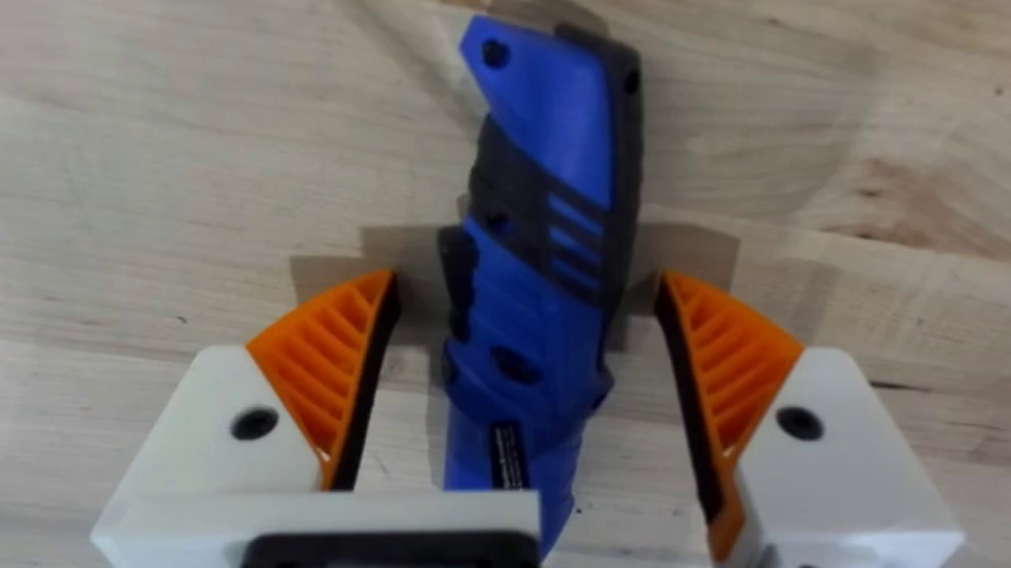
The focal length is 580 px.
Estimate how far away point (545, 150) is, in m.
0.147
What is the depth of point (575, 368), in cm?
19.0
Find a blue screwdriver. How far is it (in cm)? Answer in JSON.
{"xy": [537, 251], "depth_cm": 15.7}
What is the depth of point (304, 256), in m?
0.199
